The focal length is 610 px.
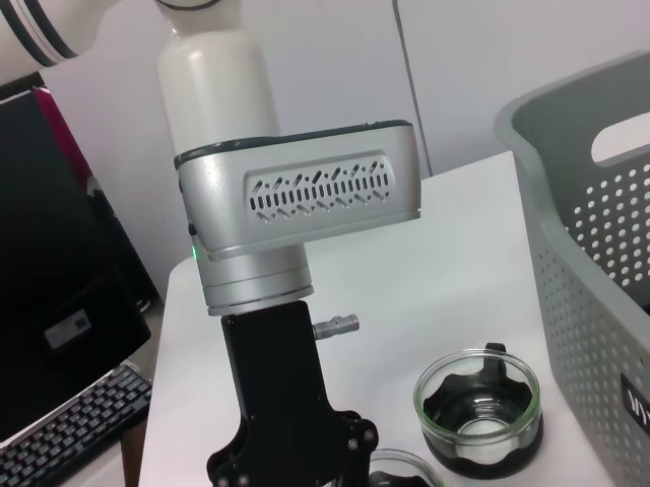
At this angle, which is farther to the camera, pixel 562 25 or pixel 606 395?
pixel 562 25

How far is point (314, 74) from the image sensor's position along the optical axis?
0.69m

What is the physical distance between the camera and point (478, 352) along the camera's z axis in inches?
16.32

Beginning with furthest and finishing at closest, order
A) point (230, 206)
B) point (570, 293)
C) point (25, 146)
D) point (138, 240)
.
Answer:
point (138, 240) → point (25, 146) → point (570, 293) → point (230, 206)

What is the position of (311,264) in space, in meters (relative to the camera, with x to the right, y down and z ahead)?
(-0.021, 0.018, 0.655)

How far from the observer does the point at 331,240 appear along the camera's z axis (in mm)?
682

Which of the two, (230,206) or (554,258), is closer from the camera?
(230,206)

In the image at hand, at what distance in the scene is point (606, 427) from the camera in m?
0.34

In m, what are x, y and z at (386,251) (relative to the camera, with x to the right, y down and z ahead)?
(0.057, 0.004, 0.631)

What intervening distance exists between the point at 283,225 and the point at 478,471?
20.8cm

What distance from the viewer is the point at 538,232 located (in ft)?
1.03

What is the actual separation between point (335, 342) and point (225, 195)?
29.1cm

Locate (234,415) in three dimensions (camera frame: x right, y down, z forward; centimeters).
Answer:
(-7.8, 13.6, 49.8)

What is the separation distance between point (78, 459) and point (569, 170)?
691mm

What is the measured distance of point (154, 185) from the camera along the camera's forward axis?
0.76 metres

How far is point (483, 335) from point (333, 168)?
0.27m

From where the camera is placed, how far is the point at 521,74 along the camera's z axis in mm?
722

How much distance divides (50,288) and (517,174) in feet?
1.85

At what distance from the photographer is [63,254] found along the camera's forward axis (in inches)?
27.48

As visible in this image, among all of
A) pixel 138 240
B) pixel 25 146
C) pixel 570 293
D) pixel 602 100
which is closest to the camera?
pixel 570 293

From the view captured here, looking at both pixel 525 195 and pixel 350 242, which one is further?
pixel 350 242

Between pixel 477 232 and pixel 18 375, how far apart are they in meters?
0.54

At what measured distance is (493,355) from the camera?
0.41 m
